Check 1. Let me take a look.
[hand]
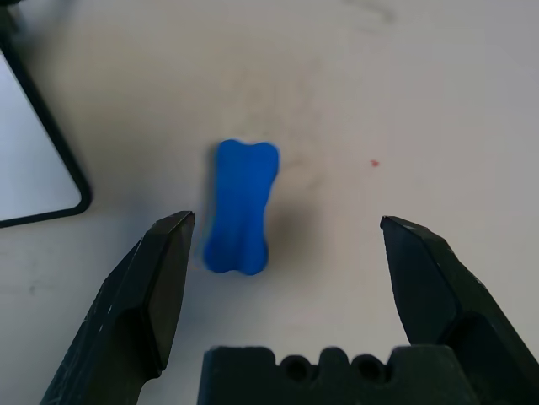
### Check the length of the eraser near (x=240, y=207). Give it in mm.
63 millimetres

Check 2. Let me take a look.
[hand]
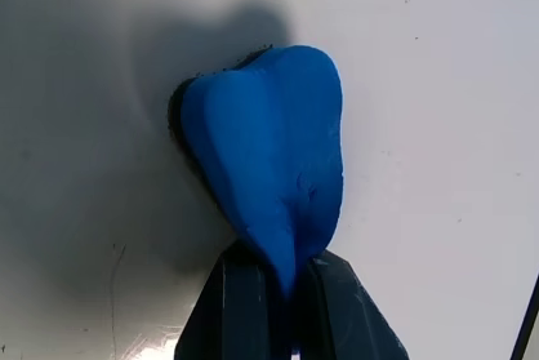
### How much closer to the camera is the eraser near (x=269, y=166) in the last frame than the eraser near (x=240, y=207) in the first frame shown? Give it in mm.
59 millimetres

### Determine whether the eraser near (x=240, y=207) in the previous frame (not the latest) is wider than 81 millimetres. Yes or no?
no

